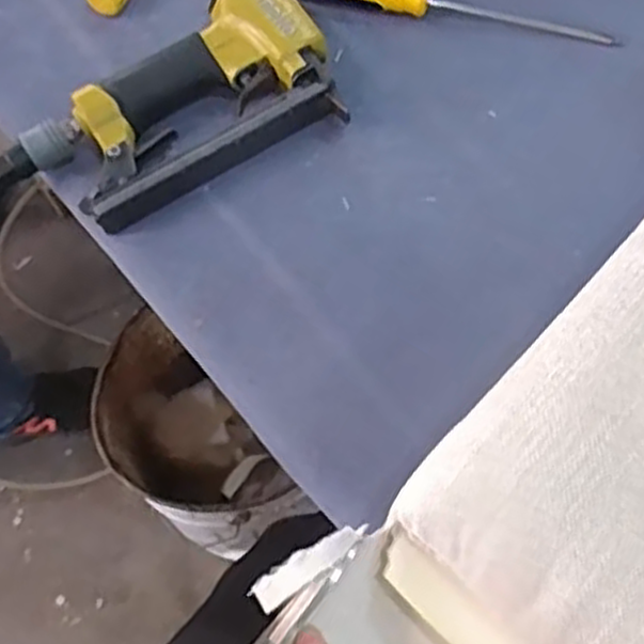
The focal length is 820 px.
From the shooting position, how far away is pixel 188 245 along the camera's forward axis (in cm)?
53.5

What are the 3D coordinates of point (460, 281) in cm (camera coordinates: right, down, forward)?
(8.4, -2.5, 49.1)

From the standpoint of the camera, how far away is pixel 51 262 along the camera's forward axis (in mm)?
1490

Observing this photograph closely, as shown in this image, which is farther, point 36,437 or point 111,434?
point 36,437

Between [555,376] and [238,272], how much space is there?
0.710 ft

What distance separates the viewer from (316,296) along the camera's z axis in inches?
19.61

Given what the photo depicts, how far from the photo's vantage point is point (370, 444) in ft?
1.486

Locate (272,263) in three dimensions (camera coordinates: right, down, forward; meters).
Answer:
(-0.031, -0.037, 0.516)

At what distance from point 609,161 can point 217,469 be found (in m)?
0.721

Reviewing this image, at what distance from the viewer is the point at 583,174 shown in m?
0.519

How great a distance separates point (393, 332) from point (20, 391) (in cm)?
78.0

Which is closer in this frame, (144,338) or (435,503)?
(435,503)

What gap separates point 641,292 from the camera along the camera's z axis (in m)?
0.404

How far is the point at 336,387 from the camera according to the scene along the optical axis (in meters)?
0.469

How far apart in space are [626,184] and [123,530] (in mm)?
991

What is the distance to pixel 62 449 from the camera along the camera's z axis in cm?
133.7

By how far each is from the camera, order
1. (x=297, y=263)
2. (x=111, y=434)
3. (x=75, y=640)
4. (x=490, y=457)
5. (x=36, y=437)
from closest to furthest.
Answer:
(x=490, y=457)
(x=297, y=263)
(x=111, y=434)
(x=75, y=640)
(x=36, y=437)

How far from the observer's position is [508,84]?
568mm

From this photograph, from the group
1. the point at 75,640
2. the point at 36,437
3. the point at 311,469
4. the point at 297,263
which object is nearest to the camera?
the point at 311,469

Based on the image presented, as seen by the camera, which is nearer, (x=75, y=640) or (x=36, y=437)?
(x=75, y=640)

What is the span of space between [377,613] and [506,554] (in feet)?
0.267

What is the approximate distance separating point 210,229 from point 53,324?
97.7cm

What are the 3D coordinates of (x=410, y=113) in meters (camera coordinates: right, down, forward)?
(0.061, -0.144, 0.562)
